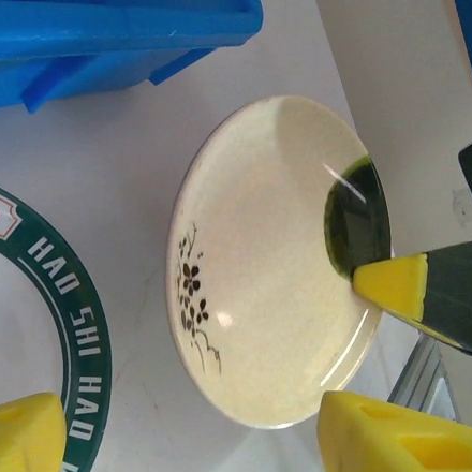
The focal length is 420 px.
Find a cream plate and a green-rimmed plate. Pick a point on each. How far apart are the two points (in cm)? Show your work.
Cream plate: pixel (269, 257), depth ≈ 21.4 cm
Green-rimmed plate: pixel (71, 311), depth ≈ 21.3 cm
Difference across the image ≈ 10.4 cm
Depth difference = 21.4 − 21.3 = 0.1 cm
Distance = √(difference across the image² + depth difference²) = √(10.4² + 0.1²) = 10.4 cm
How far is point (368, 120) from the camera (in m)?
0.58
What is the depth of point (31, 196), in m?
0.22
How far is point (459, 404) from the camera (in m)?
0.65
